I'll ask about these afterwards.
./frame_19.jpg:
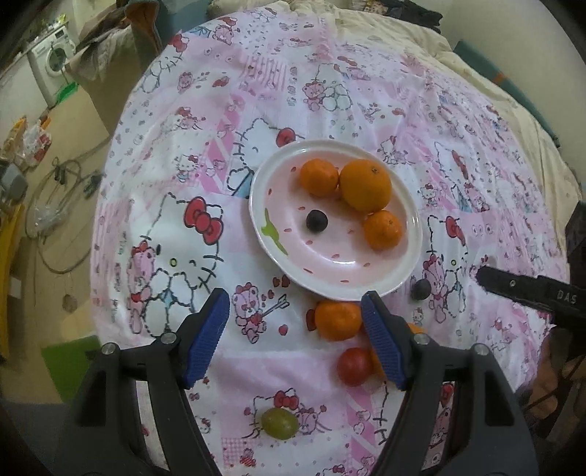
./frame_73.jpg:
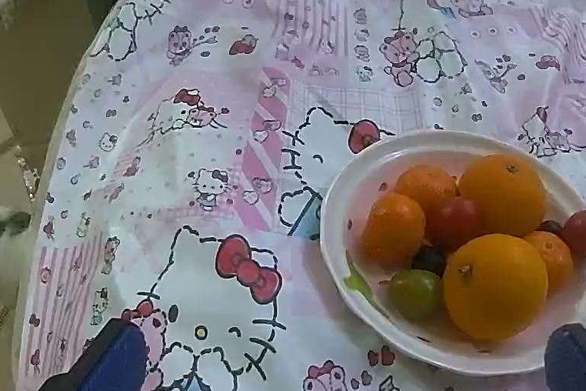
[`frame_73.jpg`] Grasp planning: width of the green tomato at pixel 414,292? 32mm
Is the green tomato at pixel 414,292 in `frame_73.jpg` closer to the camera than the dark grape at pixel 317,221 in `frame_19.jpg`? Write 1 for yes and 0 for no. 0
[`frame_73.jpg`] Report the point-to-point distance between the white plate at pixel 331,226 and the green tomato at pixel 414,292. 67mm
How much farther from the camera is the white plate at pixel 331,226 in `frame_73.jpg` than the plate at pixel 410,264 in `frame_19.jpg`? 78mm
